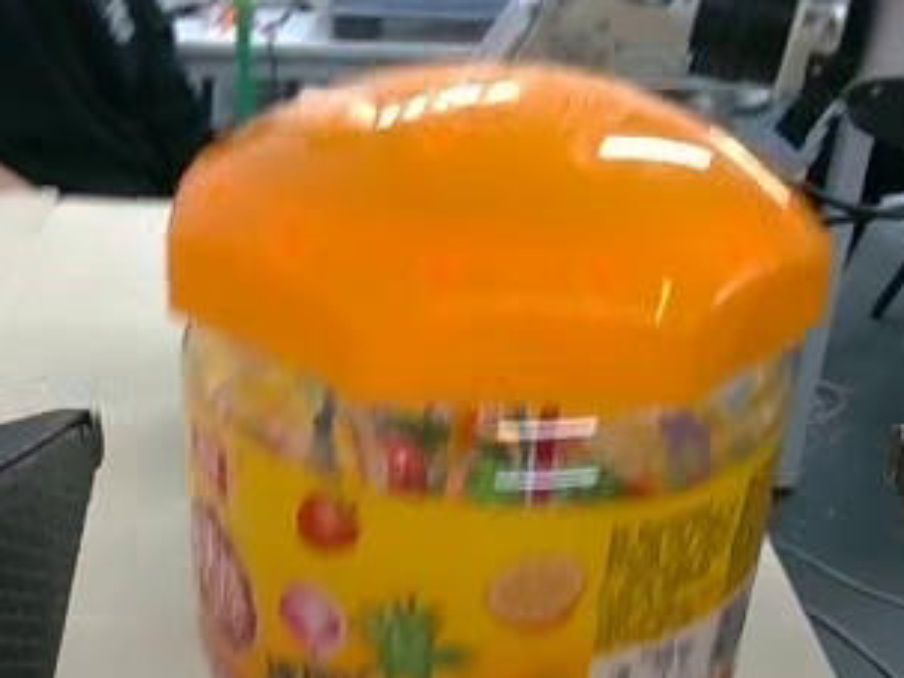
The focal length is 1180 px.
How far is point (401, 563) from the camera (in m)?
0.216
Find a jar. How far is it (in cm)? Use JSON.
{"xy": [499, 303], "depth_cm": 19.1}
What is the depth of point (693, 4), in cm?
46.4
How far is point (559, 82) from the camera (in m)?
0.241
